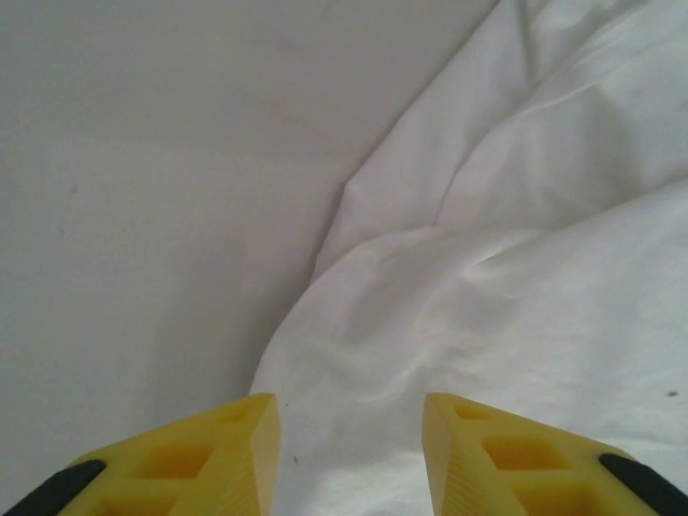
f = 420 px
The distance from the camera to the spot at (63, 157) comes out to 17 centimeters.
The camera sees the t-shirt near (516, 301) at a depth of 20 centimeters.
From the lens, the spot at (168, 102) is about 18 centimeters away.
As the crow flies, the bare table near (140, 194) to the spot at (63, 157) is 3 centimeters.
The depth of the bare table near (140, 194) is 17 centimeters.
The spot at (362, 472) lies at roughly 20 centimeters from the camera.
